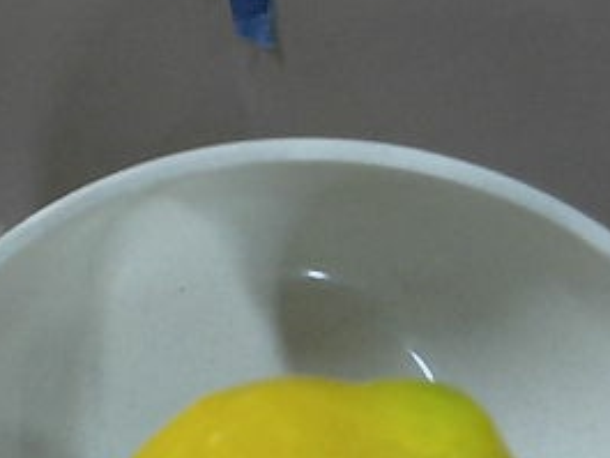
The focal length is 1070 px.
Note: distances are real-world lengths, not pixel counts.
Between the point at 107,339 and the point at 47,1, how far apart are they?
0.072 meters

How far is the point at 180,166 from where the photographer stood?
153 millimetres

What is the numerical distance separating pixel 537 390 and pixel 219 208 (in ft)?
0.243

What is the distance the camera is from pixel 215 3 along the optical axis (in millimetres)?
217

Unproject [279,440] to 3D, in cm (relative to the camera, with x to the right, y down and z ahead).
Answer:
(-0.3, 2.6, 13.5)

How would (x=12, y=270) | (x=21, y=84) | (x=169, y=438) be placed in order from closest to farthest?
(x=169, y=438) → (x=12, y=270) → (x=21, y=84)

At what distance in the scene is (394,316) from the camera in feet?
0.761

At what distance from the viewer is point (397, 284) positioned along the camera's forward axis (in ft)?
0.756

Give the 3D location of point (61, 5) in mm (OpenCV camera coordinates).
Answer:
(-51, -46, 217)

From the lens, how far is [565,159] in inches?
8.87

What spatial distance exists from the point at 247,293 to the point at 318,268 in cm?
1.6

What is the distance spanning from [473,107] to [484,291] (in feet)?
0.126

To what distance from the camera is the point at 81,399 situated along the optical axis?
225 millimetres

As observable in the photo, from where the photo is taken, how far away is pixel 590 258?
0.594ft

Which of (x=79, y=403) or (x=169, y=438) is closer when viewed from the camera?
(x=169, y=438)

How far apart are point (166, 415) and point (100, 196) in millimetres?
89

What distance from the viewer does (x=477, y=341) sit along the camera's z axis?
232 millimetres

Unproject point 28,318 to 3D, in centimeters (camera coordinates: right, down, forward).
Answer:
(-5.2, 1.7, 20.1)

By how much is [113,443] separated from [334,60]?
9.4cm

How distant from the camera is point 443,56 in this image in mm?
220

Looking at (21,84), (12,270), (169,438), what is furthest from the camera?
(21,84)
